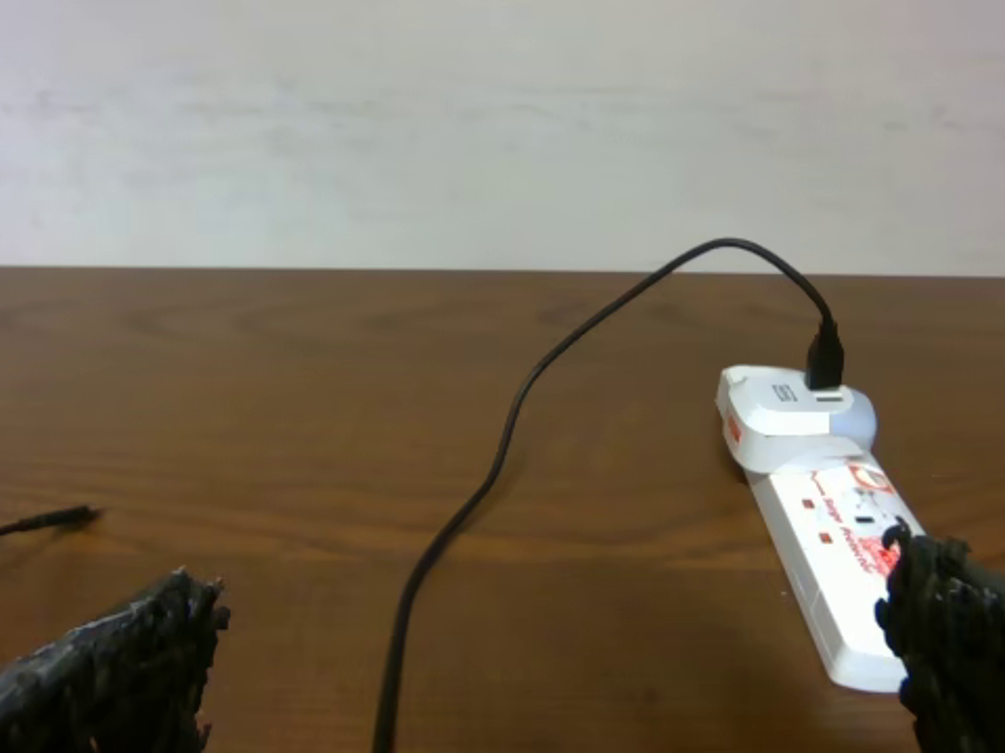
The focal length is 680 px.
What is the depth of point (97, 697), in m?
0.07
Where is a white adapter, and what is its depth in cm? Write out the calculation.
Position in the image: (798, 431)
Opposite edges: (776, 545), (895, 493)
Apparent span = √((895 - 776)² + (545 - 493)²) = 130 px
Physical span ≈ 6.2 cm
Depth = focal length × physical span / apparent span = 680 × 6.2 / 130 = 32.4 cm
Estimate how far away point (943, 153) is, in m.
0.55
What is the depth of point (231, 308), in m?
0.55
